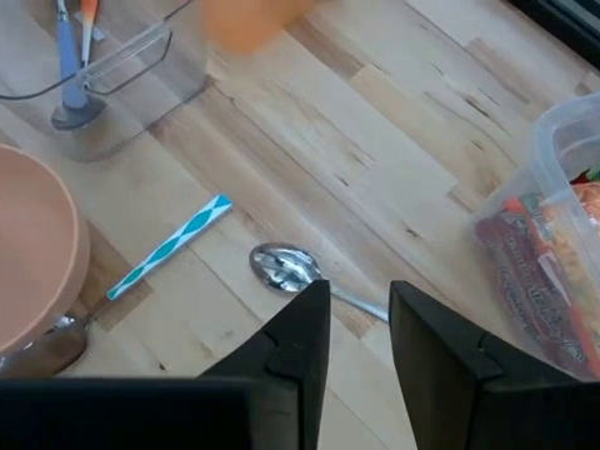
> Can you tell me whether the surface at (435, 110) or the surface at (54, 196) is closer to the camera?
surface at (54, 196)
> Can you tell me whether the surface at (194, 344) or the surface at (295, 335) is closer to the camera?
surface at (295, 335)
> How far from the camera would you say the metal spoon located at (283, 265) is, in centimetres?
34.0
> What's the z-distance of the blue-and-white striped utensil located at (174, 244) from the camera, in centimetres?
33.3
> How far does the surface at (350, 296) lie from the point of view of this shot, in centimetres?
33.7
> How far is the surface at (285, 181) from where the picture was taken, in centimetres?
36.8
